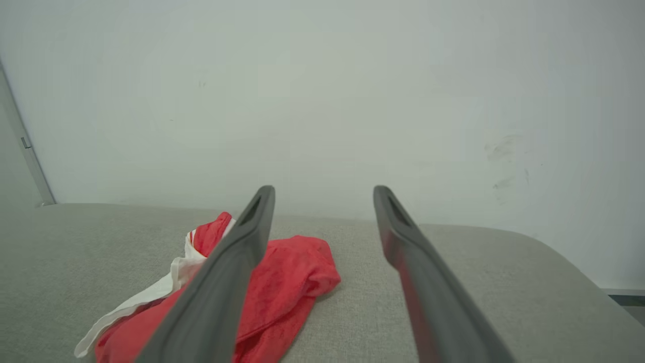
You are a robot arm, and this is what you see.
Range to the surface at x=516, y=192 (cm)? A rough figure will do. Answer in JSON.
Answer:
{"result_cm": 60}
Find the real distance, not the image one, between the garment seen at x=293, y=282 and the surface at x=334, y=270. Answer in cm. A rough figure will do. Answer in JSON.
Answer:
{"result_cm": 6}
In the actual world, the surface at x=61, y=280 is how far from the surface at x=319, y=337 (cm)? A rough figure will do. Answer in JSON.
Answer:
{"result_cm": 35}
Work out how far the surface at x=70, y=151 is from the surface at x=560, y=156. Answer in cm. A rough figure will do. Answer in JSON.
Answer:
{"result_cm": 138}
